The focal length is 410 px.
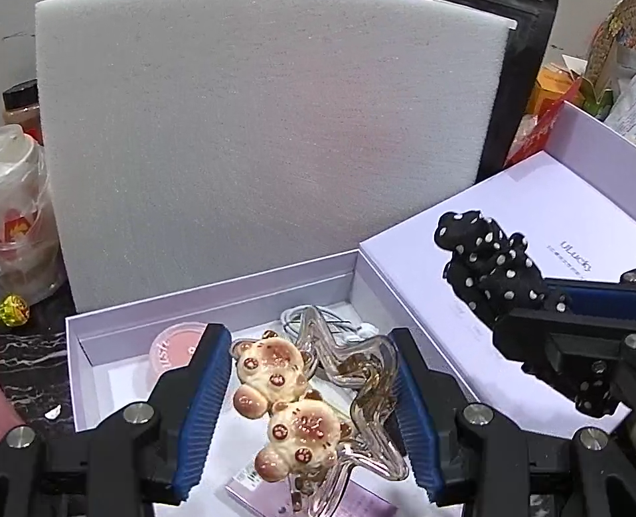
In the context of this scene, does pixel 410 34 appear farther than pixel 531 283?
Yes

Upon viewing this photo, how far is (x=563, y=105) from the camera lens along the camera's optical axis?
12.65 inches

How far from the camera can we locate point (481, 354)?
237 millimetres

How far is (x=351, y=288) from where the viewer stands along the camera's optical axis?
336 millimetres

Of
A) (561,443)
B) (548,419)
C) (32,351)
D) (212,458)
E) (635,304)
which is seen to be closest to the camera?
(561,443)

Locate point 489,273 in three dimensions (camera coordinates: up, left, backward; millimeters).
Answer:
(-6, -60, -134)

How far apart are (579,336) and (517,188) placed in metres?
0.253

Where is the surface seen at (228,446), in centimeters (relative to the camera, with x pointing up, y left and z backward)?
(-12.2, 5.6, -23.8)

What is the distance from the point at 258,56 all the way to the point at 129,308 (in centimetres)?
18.3

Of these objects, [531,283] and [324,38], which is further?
[324,38]

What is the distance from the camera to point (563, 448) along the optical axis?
6.9cm

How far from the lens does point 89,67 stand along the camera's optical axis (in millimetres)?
207

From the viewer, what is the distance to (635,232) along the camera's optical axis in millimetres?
270

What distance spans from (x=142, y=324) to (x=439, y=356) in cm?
19.8

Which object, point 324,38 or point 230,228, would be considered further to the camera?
point 230,228

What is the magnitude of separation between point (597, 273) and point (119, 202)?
35.3cm

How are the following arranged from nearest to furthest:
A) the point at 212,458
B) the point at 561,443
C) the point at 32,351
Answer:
1. the point at 561,443
2. the point at 212,458
3. the point at 32,351

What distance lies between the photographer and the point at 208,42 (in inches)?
8.58

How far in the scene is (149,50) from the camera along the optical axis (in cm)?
21.1

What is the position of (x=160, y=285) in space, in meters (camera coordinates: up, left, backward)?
(-0.022, 0.122, -0.302)

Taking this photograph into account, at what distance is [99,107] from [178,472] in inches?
9.36

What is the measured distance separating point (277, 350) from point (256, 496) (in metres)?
0.156

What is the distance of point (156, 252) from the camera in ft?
0.944
